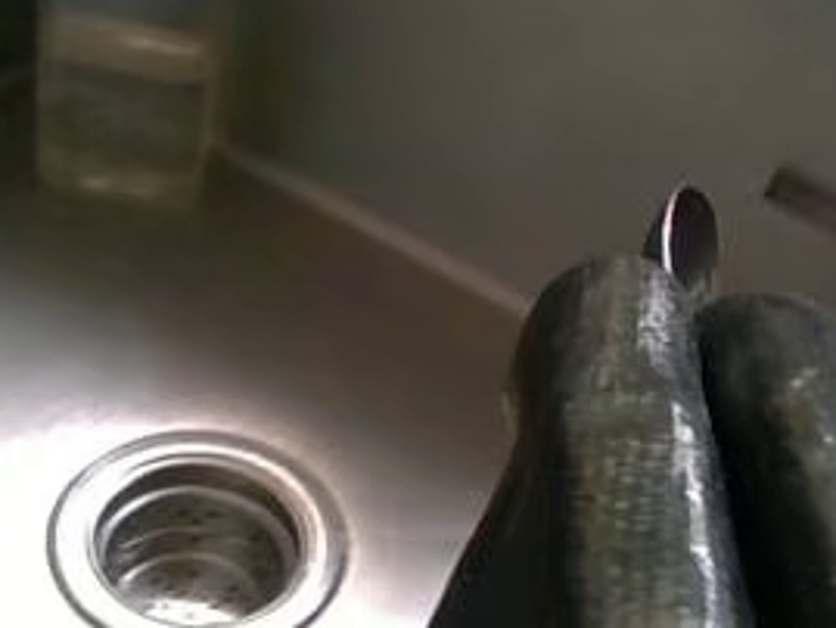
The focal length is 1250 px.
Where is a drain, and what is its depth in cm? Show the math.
Location: (191, 542)
Edge pixels: (51, 544), (340, 544)
Size in pixels = 340 - 51 = 289 px
True size ≈ 10.3 cm
Depth = focal length × true size / size in pixels = 1250 × 10.3 / 289 = 44.6 cm
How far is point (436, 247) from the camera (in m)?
0.607
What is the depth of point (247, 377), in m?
0.526
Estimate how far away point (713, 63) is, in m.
0.499
